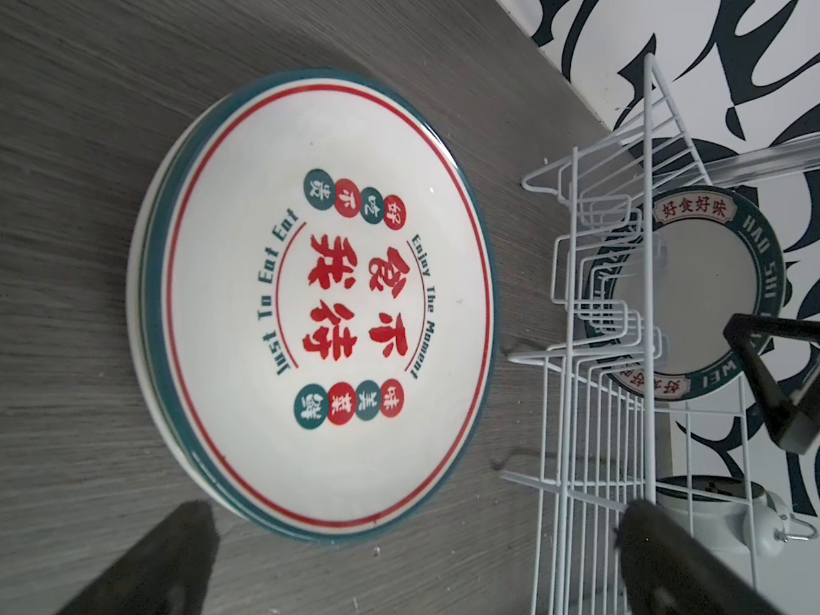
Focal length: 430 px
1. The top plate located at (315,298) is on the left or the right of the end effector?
It's left for the top plate located at (315,298).
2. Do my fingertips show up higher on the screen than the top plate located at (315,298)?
No.
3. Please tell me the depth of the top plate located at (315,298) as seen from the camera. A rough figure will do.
That's 21 cm.
